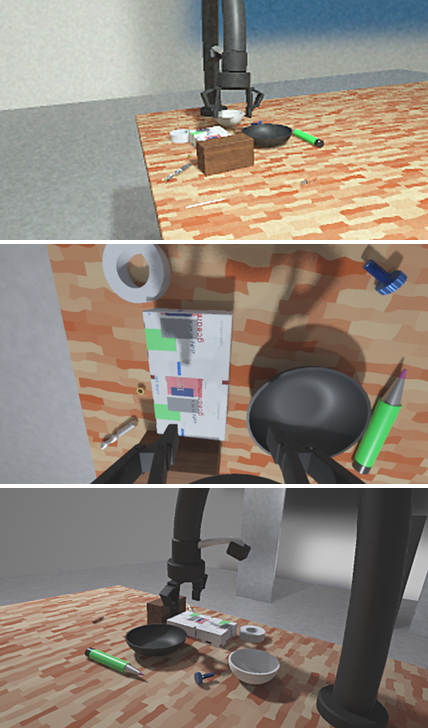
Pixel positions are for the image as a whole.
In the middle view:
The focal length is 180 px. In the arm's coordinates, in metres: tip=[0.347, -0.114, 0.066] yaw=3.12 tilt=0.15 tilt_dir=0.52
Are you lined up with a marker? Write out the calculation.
Marker: at (379, 426)
Where the gripper would land: (225, 403)
Error right in the picture ≈ 0.170 m
Error up in the picture ≈ -0.025 m
Picture right, in the arm's axes = (cos(yaw), sin(yaw)) = (cos(3.12), sin(3.12)) = (-1.000, 0.022)
Picture up, in the arm's axes = (-sin(yaw), cos(yaw)) = (-0.022, -1.000)
Move = error right · picture right + error up · picture up = 0.170 · (-1.000, 0.022) + (-0.025) · (-0.022, -1.000) = (-0.169, 0.029) m
Goal = tip + move = (0.347, -0.114) + (-0.169, 0.029) = (0.178, -0.085) m
Distance to move = √((-0.169)² + 0.029²) = 0.171 m
Lined up (within 0.02 m)? 0.171 ≥ 0.02, so no
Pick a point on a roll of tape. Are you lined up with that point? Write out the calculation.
Roll of tape: at (121, 276)
Where the gripper would land: (225, 403)
Error right in the picture ≈ -0.105 m
Error up in the picture ≈ 0.124 m
Picture right, in the arm's axes = (cos(yaw), sin(yaw)) = (cos(3.12), sin(3.12)) = (-1.000, 0.022)
Picture up, in the arm's axes = (-sin(yaw), cos(yaw)) = (-0.022, -1.000)
Move = error right · picture right + error up · picture up = -0.105 · (-1.000, 0.022) + 0.124 · (-0.022, -1.000) = (0.102, -0.126) m
Goal = tip + move = (0.347, -0.114) + (0.102, -0.126) = (0.449, -0.240) m
Distance to move = √(0.102² + (-0.126)²) = 0.162 m
Lined up (within 0.02 m)? 0.162 ≥ 0.02, so no
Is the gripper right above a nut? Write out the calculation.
Nut: at (140, 391)
Where the gripper would land: (225, 403)
Error right in the picture ≈ -0.114 m
Error up in the picture ≈ -0.011 m (measured in the arm's xy plane; from this camera angle, the point appears above the landing spot)
Picture right, in the arm's axes = (cos(yaw), sin(yaw)) = (cos(3.12), sin(3.12)) = (-1.000, 0.022)
Picture up, in the arm's axes = (-sin(yaw), cos(yaw)) = (-0.022, -1.000)
Move = error right · picture right + error up · picture up = -0.114 · (-1.000, 0.022) + (-0.011) · (-0.022, -1.000) = (0.114, 0.008) m
Goal = tip + move = (0.347, -0.114) + (0.114, 0.008) = (0.461, -0.106) m
Distance to move = √(0.114² + 0.008²) = 0.114 m
Lined up (within 0.02 m)? 0.114 ≥ 0.02, so no
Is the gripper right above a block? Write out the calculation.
Block: at (188, 459)
Where the gripper would land: (225, 403)
Error right in the picture ≈ -0.041 m
Error up in the picture ≈ -0.075 m
Picture right, in the arm's axes = (cos(yaw), sin(yaw)) = (cos(3.12), sin(3.12)) = (-1.000, 0.022)
Picture up, in the arm's axes = (-sin(yaw), cos(yaw)) = (-0.022, -1.000)
Move = error right · picture right + error up · picture up = -0.041 · (-1.000, 0.022) + (-0.075) · (-0.022, -1.000) = (0.043, 0.074) m
Goal = tip + move = (0.347, -0.114) + (0.043, 0.074) = (0.390, -0.040) m
Distance to move = √(0.043² + 0.074²) = 0.086 m
Lined up (within 0.02 m)? 0.086 ≥ 0.02, so no
